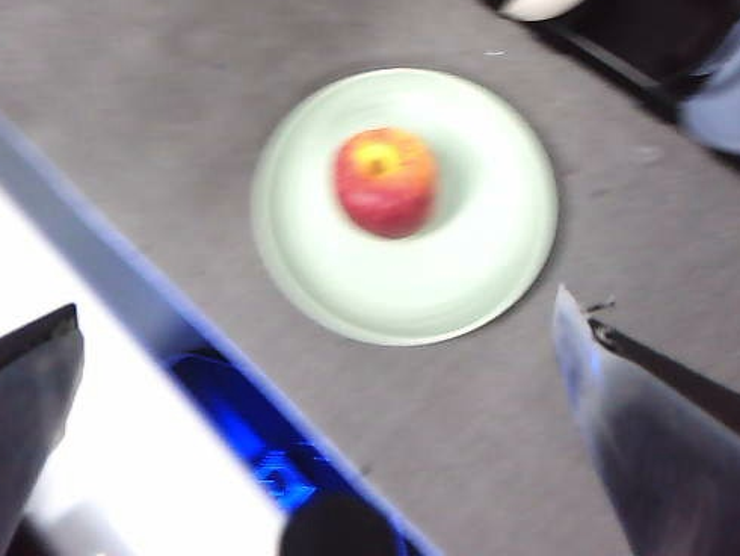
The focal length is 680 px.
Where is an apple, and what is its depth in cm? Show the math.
Location: (385, 169)
Endpoints: (385, 127), (385, 236)
Size in pixels = 236 - 127 = 109 px
Real size ≈ 7.0 cm
Distance from the camera = focal length × real size / size in pixels = 680 × 7.0 / 109 = 43.7 cm
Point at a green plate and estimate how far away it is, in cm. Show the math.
Location: (432, 284)
Endpoints: (404, 70), (404, 343)
Size in pixels = 343 - 70 = 273 px
Real size ≈ 19.5 cm
Distance from the camera = focal length × real size / size in pixels = 680 × 19.5 / 273 = 48.6 cm
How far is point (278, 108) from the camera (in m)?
0.53
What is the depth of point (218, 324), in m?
0.48
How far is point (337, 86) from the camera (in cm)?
49.7
